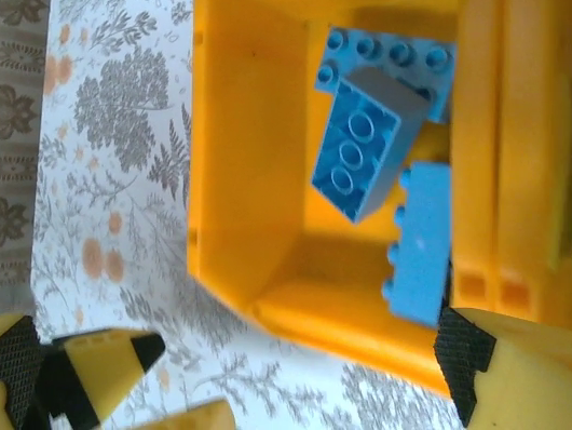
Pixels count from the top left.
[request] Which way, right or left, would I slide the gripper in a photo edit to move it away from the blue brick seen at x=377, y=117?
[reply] Left.
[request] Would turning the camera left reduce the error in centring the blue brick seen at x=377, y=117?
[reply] No.
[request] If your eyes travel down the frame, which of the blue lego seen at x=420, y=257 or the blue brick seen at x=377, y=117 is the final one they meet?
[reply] The blue lego.
